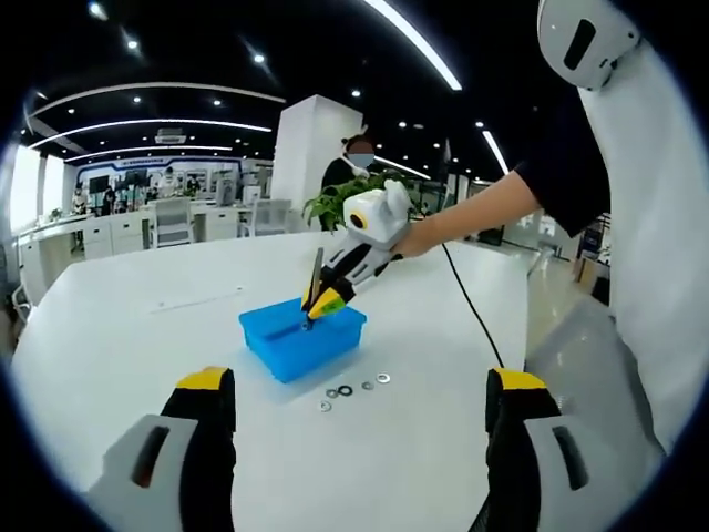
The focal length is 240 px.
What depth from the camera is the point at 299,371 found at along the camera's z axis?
27.8cm

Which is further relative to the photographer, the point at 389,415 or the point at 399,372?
the point at 399,372

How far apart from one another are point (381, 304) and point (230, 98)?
452.7 centimetres

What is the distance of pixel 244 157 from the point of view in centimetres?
521.3

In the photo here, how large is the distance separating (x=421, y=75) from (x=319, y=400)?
11.661ft

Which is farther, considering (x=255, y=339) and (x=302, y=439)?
(x=255, y=339)

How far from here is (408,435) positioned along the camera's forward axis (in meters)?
0.205

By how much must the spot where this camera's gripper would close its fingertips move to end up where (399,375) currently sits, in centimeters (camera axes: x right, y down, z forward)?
(5.4, 9.8, 19.3)

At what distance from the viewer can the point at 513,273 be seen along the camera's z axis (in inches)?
39.41

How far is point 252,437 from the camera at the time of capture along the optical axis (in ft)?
0.573

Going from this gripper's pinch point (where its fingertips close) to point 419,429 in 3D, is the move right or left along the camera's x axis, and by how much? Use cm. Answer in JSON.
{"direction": "right", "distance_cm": 6.5}

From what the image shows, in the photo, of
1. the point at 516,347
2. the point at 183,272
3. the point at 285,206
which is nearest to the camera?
the point at 516,347

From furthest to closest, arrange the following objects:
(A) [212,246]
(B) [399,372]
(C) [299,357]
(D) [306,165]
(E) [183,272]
(D) [306,165], (A) [212,246], (E) [183,272], (B) [399,372], (C) [299,357]

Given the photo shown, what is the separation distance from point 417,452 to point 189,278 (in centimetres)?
64.0

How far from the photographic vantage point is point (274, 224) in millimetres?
2708

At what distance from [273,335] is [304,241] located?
2.670 ft

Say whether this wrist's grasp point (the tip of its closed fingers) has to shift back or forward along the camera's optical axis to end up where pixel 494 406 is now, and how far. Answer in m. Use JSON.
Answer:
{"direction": "back", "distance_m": 0.043}

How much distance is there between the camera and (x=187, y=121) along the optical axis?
10.468ft

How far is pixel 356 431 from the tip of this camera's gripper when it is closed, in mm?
152

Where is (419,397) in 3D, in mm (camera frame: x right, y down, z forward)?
(78, 171, 265)

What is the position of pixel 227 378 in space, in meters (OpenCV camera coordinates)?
(-0.062, 0.052, 0.088)

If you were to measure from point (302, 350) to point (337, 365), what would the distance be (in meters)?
0.071

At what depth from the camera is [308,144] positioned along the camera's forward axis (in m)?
3.022

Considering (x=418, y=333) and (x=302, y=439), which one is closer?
(x=302, y=439)

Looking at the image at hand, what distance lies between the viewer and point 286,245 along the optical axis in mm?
1004

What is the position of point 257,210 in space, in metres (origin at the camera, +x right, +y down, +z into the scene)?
(-1.187, -0.661, 2.494)

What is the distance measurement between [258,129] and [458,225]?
18.185ft
